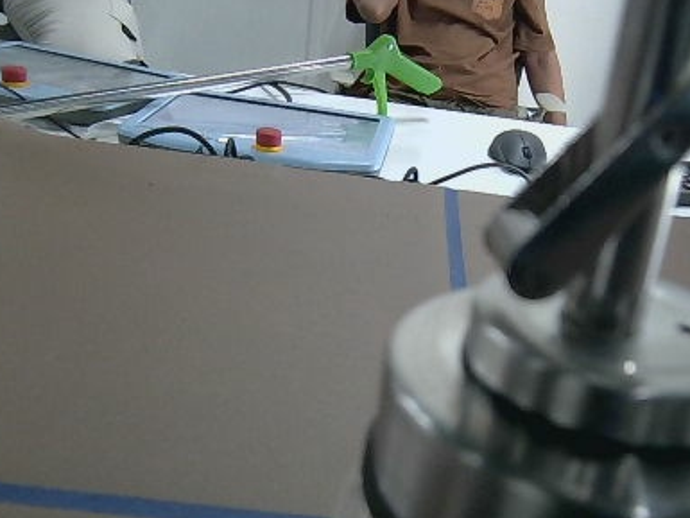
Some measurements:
What's the z-distance of the surface at (x=522, y=361) from the camera? Spell it out.
Answer: eight centimetres
From where this photo was taken, how far away is the surface at (x=579, y=465)? Spell it out.
Answer: eight centimetres
How far off is the surface at (x=9, y=146) from whoever took this picture? Spell it out.
Answer: sixty-three centimetres
